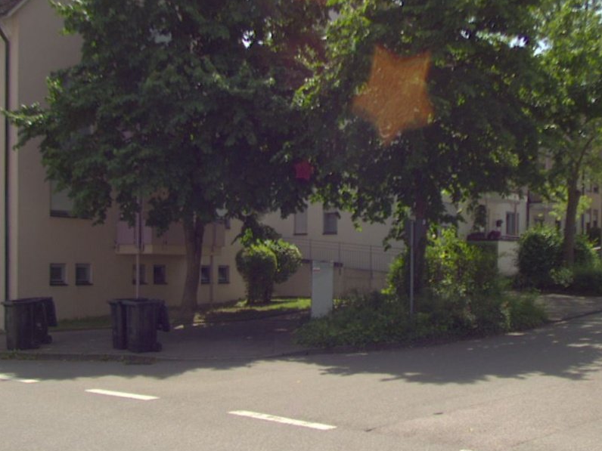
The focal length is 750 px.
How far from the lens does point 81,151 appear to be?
18.6m

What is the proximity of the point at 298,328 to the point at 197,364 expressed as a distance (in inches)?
196

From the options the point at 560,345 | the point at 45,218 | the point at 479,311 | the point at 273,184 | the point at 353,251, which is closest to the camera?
the point at 560,345

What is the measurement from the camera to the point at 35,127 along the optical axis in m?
19.2

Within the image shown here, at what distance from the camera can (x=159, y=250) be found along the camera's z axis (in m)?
22.9

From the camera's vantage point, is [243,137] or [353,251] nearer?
[243,137]

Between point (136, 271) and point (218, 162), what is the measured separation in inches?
331

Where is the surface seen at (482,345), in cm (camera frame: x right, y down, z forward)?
(375, 243, 1553)

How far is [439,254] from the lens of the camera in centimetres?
2206

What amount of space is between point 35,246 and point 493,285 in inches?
502

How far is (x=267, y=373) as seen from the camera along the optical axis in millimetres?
12506

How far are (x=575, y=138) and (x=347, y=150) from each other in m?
6.75

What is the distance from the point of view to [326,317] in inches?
698

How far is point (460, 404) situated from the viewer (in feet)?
30.2

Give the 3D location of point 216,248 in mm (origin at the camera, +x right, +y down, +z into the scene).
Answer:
(-2764, 738, 24690)

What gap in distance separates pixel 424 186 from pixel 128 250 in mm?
9660

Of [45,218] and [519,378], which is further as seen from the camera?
[45,218]

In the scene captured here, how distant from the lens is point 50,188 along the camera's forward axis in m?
22.0

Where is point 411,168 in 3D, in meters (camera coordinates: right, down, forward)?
(2.71, -1.36, 18.84)

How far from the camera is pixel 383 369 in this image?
12496mm

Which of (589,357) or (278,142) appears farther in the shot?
(278,142)

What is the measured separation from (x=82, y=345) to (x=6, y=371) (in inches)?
121

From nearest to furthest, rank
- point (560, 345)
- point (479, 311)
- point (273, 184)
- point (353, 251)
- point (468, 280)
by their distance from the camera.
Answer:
point (560, 345), point (479, 311), point (273, 184), point (468, 280), point (353, 251)
